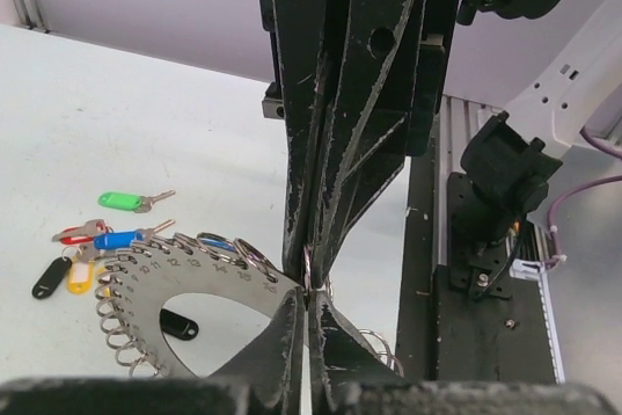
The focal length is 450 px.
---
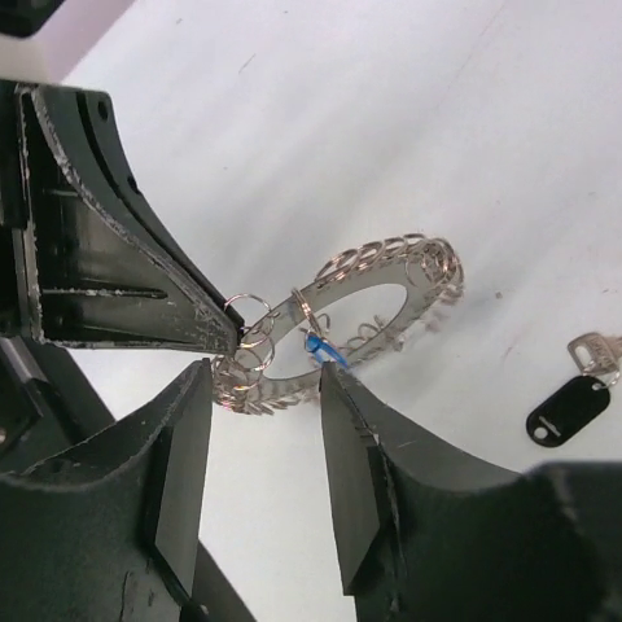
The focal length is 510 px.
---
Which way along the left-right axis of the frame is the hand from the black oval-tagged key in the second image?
left
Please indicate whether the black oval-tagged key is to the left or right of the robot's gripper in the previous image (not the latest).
left
